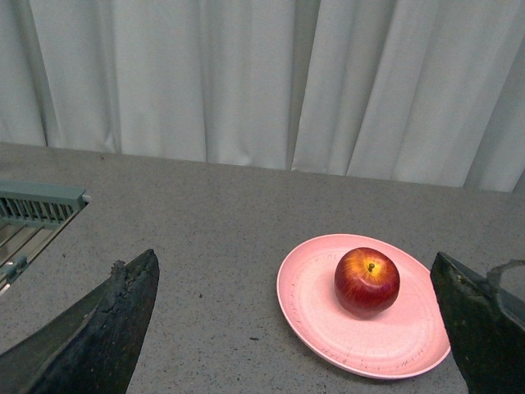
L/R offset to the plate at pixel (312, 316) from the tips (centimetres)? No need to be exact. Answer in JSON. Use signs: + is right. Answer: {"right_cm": 5}
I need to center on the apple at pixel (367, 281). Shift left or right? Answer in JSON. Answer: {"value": "right"}
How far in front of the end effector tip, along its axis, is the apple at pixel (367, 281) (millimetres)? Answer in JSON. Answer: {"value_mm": 204}
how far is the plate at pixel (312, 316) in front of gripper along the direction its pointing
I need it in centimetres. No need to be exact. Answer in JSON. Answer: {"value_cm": 21}
